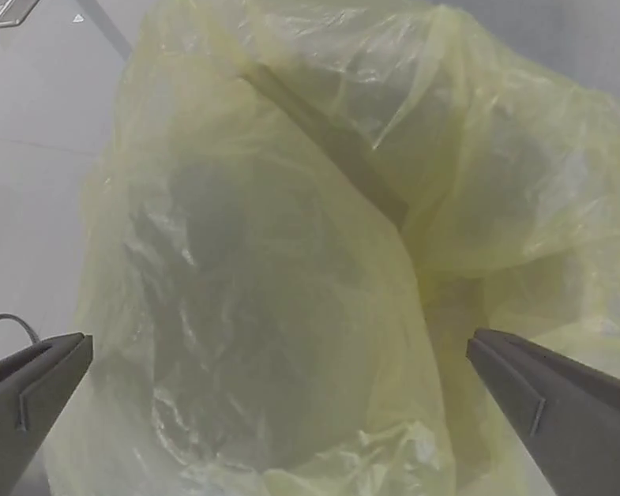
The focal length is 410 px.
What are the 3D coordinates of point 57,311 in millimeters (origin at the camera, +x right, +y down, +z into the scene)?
(-311, 94, 468)

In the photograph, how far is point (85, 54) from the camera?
2.044ft

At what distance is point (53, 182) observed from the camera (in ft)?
1.763

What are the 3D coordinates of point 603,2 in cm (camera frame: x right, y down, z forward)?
(40.5, -29.6, 41.5)

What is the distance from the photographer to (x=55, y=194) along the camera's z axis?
0.528 m

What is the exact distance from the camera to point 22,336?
0.469 m

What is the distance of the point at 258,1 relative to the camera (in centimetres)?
16.7

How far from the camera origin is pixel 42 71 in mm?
641

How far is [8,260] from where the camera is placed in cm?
51.4

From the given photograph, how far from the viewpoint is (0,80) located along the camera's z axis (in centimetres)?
67.4

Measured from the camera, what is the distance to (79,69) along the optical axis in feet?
2.003

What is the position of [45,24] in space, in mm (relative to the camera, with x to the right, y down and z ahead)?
(-592, -464, 700)
